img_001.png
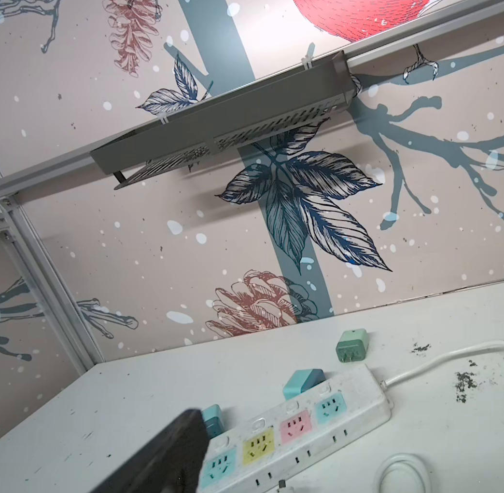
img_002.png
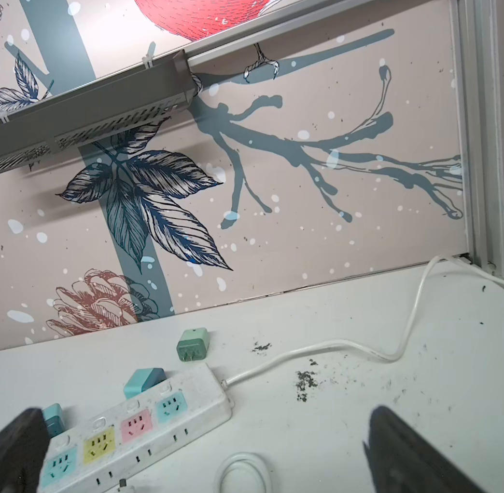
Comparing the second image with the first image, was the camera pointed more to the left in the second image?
no
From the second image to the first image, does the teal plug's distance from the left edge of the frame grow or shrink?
grow
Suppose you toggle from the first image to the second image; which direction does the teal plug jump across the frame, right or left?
left
